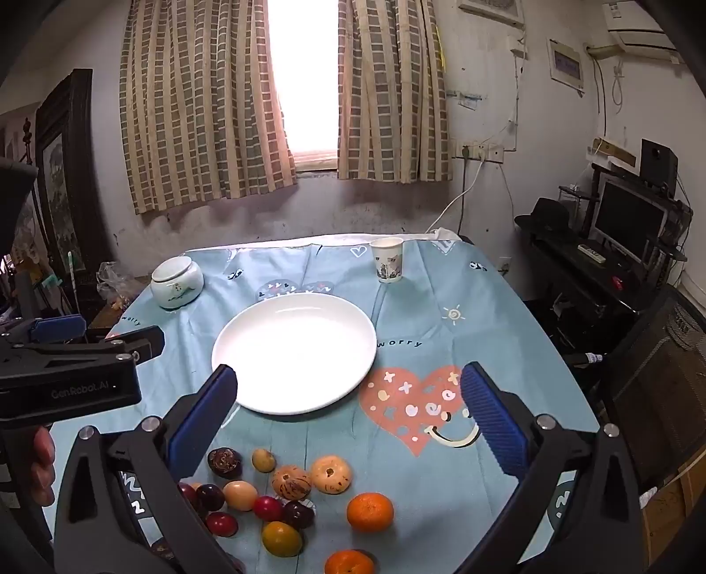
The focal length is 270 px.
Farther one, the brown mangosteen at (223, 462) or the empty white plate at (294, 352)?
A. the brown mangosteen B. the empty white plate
B
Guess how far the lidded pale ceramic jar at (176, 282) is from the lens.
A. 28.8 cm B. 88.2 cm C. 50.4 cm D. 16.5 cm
C
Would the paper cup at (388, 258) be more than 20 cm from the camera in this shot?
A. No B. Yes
B
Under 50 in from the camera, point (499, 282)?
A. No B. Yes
B
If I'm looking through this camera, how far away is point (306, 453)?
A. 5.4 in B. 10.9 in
B
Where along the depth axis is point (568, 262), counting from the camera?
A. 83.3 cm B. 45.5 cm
A
